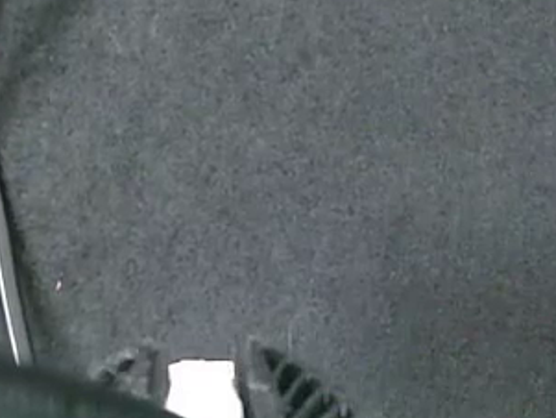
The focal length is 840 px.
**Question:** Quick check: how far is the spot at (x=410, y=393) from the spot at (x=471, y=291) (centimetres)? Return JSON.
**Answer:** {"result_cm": 2.8}

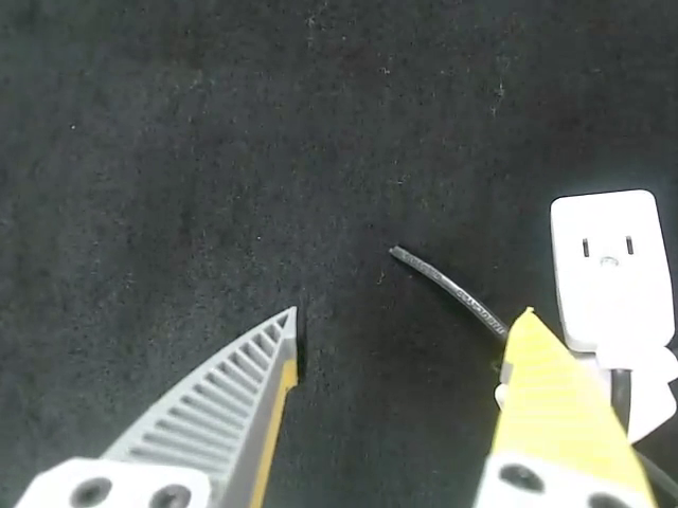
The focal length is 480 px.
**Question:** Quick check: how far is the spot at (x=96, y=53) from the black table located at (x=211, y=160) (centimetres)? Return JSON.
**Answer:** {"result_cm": 5.6}

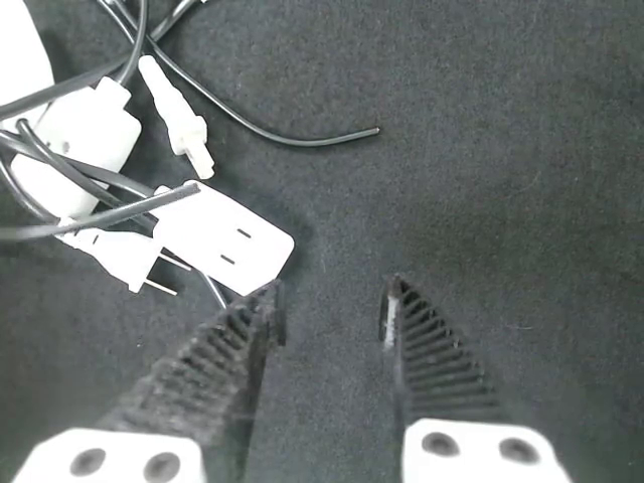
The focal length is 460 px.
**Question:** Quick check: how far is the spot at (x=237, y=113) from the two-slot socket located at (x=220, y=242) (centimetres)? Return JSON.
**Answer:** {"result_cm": 5.7}

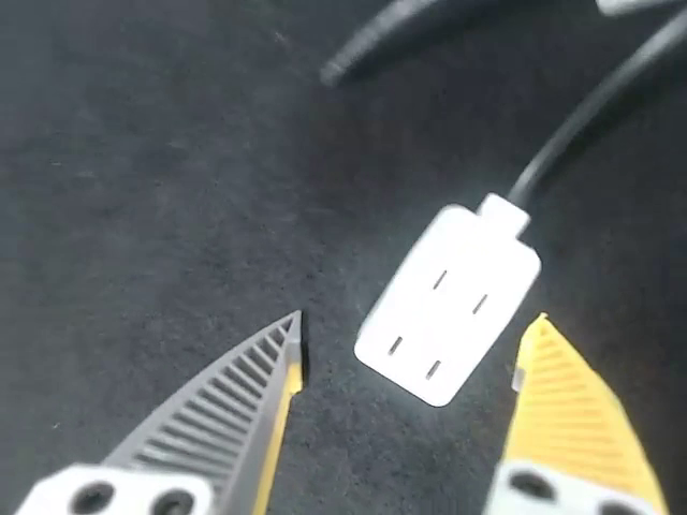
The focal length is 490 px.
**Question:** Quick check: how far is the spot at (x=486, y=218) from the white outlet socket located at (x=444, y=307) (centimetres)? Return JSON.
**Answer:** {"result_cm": 2.5}

